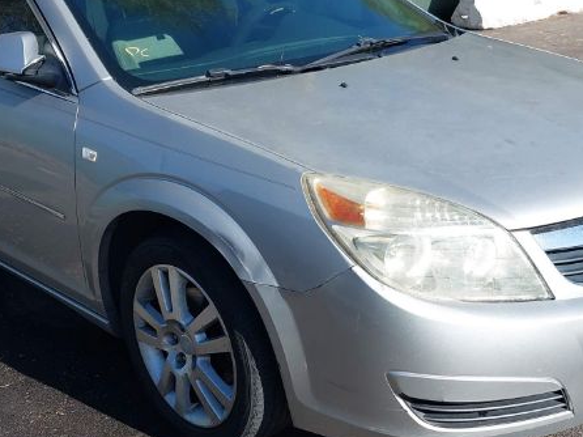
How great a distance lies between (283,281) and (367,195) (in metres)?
0.34

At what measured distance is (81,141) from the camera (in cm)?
344

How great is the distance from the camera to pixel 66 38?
364 centimetres

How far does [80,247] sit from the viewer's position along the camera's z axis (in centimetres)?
356

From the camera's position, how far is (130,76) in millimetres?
3515

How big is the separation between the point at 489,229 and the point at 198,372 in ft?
3.57

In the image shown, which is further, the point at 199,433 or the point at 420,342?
the point at 199,433

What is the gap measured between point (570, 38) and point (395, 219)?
969cm

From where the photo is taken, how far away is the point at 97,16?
12.3 feet

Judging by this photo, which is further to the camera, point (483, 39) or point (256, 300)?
point (483, 39)

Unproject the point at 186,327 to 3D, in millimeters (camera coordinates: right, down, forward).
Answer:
(-343, 356, 3213)

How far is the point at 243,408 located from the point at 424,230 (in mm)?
824

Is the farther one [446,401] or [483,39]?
[483,39]

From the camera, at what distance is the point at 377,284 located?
2686 mm

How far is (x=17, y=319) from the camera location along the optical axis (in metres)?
4.45

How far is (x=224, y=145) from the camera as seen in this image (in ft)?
9.96

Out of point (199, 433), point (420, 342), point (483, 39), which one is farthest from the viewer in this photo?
point (483, 39)

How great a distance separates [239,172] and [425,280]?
2.11 feet

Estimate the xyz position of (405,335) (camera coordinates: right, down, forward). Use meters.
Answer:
(0.31, 0.31, 2.67)

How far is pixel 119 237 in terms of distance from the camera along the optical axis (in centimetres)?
343

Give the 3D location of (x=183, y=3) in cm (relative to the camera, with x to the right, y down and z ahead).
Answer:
(-42, -84, 391)

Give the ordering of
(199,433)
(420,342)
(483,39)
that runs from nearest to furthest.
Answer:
(420,342), (199,433), (483,39)

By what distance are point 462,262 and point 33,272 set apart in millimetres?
1938
